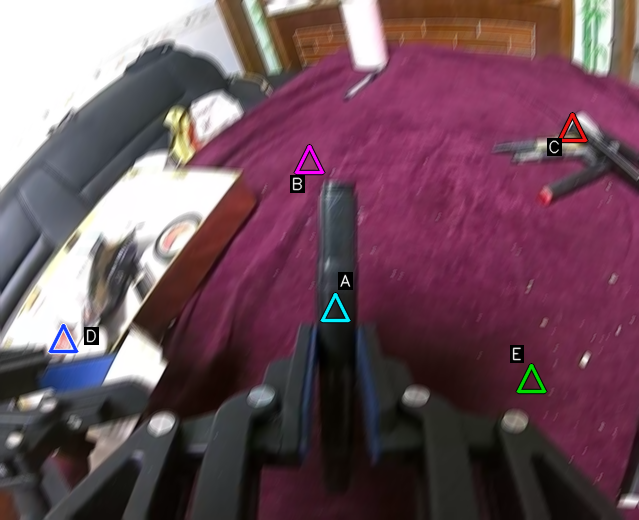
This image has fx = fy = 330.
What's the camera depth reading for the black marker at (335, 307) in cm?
11.4 centimeters
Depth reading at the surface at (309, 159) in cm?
37.1 centimeters
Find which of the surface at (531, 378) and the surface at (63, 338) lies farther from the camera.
The surface at (63, 338)
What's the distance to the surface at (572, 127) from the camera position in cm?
25.0 centimeters
